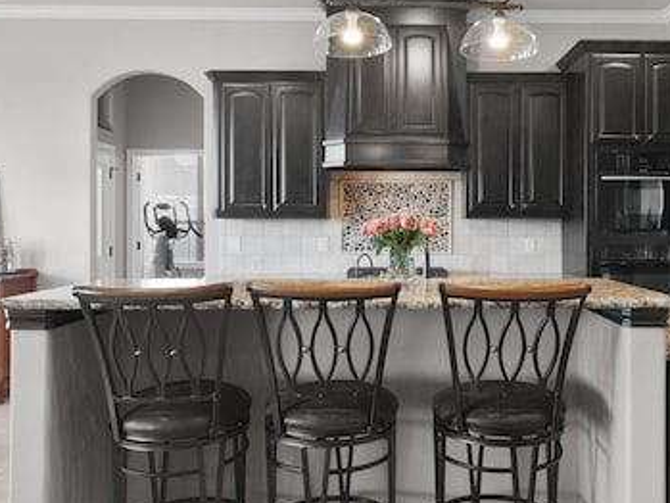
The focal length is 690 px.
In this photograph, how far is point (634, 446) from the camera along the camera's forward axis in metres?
1.99

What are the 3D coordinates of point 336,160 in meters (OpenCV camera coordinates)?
(0.02, -0.62, 4.72)

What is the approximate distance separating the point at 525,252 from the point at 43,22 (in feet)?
13.1

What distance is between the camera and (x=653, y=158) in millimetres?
4350

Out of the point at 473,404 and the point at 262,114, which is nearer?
the point at 473,404

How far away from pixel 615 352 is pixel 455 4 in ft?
10.5

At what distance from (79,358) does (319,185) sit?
278 centimetres

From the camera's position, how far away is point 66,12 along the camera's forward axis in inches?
210

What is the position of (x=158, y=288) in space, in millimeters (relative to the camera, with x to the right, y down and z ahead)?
(-485, 103, 2000)

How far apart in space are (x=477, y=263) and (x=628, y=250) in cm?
115

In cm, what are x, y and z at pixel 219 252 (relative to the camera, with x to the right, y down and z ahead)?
(-85, 0, 535)

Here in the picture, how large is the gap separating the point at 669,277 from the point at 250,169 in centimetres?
294

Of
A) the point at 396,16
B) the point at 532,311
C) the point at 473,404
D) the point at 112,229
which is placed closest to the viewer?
the point at 473,404

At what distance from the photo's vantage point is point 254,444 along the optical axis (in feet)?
8.76

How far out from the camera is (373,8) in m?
4.68

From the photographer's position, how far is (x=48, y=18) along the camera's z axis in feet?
17.6

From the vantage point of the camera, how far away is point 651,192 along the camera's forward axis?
14.3 feet

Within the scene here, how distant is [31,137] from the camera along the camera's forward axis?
545 centimetres

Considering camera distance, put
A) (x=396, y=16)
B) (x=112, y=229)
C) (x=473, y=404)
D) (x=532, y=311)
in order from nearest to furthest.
(x=473, y=404), (x=532, y=311), (x=396, y=16), (x=112, y=229)

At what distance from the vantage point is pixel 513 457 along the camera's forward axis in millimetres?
1981

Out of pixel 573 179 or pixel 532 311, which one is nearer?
pixel 532 311

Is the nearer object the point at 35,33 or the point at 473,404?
the point at 473,404

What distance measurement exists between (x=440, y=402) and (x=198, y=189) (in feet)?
20.5
